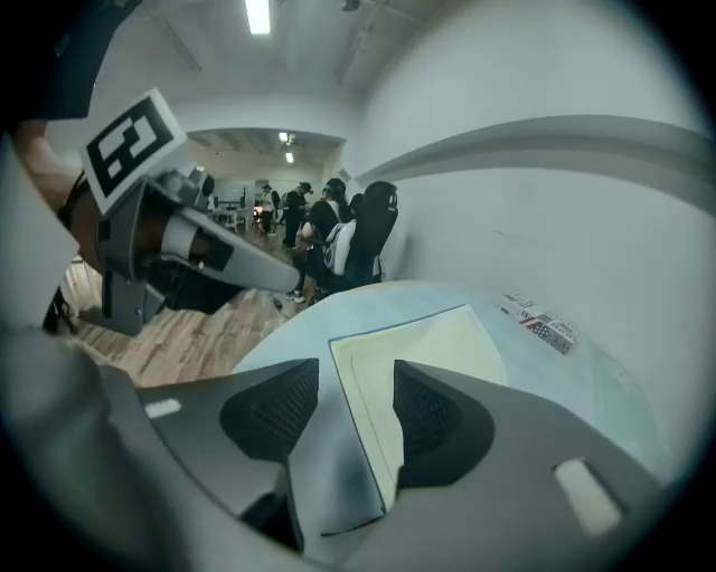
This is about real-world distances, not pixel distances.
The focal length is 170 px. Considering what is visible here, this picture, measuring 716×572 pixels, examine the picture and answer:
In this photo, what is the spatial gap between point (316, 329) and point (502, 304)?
516 mm

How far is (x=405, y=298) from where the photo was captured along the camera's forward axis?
0.403 metres

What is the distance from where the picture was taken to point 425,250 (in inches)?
47.05

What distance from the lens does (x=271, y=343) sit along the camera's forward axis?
0.215m

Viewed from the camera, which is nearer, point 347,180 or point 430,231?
point 430,231

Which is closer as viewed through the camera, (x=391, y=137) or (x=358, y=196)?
(x=391, y=137)

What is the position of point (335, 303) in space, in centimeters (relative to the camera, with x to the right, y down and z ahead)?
(-5.0, 4.4, 34.2)

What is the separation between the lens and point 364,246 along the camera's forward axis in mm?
1119

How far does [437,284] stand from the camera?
537 mm

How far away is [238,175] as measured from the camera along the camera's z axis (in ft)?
10.885

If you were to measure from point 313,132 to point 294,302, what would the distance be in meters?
2.420

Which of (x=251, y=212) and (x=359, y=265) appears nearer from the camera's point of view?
(x=359, y=265)

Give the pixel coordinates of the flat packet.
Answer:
(546, 325)

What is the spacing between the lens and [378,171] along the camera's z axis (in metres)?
1.745

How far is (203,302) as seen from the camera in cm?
10.9

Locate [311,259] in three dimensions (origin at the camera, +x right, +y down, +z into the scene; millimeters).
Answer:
(-370, -172, 1278)

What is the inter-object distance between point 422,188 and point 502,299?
1116 mm

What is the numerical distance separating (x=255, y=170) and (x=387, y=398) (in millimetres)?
5154
